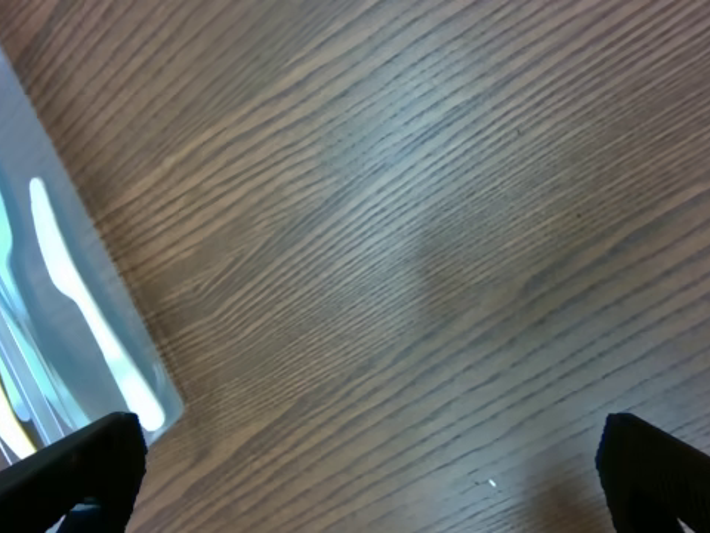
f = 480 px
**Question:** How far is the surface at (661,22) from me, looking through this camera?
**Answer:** The camera is separated from the surface at (661,22) by 21.5 centimetres.

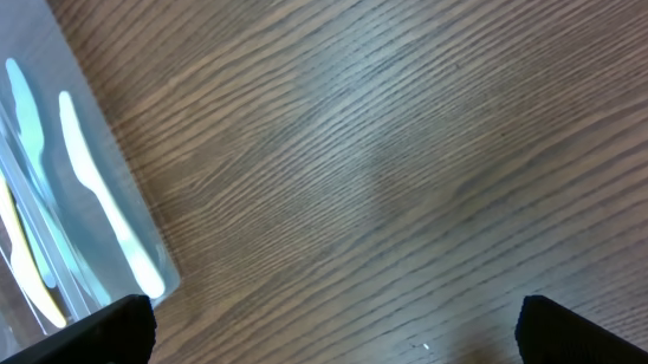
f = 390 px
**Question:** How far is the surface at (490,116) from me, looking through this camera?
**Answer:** The camera is separated from the surface at (490,116) by 23.5 centimetres.

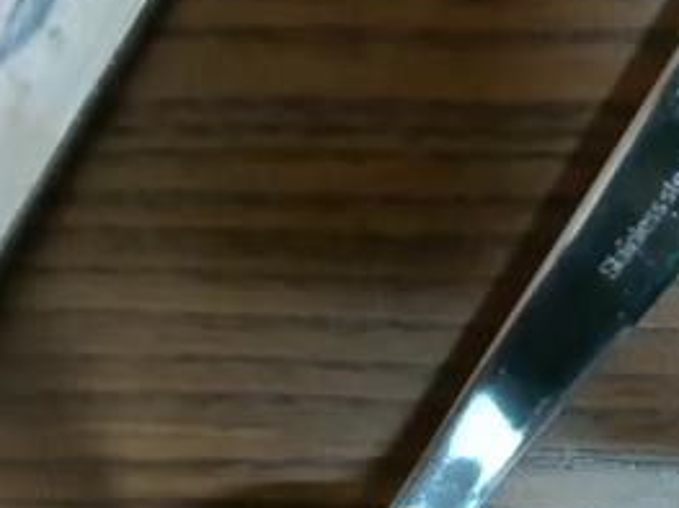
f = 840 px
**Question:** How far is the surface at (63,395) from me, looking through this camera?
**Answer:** The camera is separated from the surface at (63,395) by 10.1 centimetres.

